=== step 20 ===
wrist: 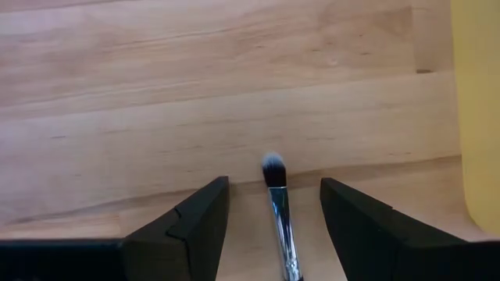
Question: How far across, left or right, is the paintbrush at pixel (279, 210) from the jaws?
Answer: 0.001 meters right

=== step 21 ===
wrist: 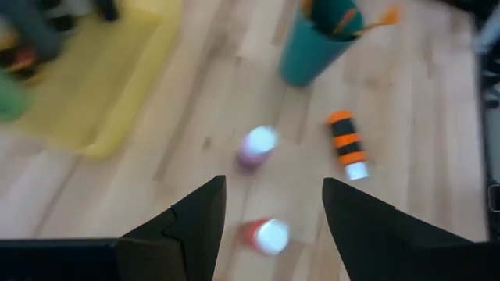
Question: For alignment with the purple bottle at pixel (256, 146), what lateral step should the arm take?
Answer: 0.006 meters left

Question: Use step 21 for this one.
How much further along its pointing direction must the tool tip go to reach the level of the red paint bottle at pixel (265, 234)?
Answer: approximately 0.084 meters

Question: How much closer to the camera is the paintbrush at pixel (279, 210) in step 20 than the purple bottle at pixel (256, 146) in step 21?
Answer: 0.143 meters

